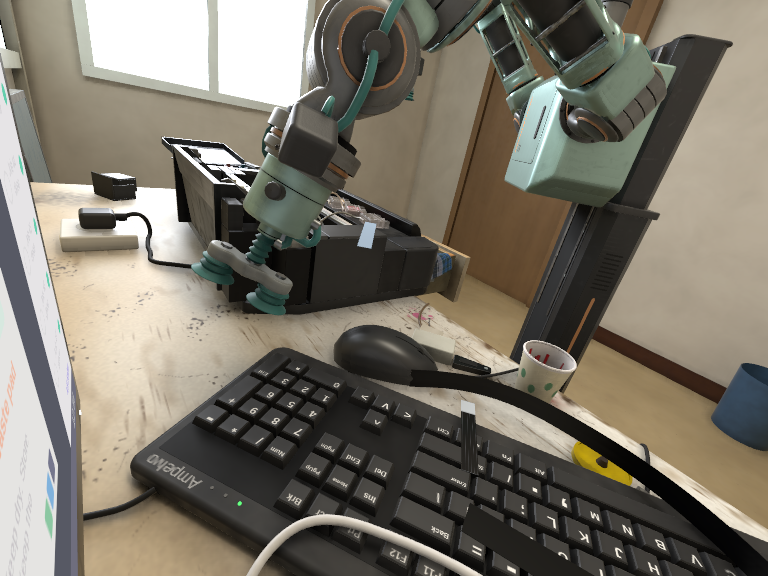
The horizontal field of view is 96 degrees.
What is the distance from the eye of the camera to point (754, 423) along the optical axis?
4.974 feet

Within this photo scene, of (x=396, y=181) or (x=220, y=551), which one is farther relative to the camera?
(x=396, y=181)

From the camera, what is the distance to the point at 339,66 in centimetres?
20.9

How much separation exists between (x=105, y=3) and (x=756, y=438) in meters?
3.613

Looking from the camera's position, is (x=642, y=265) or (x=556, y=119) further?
(x=642, y=265)

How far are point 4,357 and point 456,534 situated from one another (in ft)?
0.726

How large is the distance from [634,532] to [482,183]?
109.04 inches

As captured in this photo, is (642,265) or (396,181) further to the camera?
(396,181)

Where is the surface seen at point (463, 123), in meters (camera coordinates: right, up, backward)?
(0.654, 1.353, -2.839)

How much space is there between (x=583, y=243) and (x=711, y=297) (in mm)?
1545

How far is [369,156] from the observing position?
9.600ft

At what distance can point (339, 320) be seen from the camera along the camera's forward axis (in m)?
0.429

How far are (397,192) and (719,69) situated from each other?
220.5 centimetres

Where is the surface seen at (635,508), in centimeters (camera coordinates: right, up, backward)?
(17.2, -15.1, -23.6)

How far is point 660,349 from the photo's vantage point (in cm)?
199.9

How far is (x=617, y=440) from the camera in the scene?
32.5 cm

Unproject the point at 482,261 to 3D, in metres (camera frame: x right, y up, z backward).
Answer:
(0.807, 0.217, -2.827)

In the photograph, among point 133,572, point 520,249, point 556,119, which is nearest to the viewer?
point 133,572

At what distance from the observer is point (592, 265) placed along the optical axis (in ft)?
2.741

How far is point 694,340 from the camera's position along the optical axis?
73.88 inches

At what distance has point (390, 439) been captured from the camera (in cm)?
25.9

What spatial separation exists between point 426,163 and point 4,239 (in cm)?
335.4

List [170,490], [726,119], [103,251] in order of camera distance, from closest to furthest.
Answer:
[170,490] → [103,251] → [726,119]
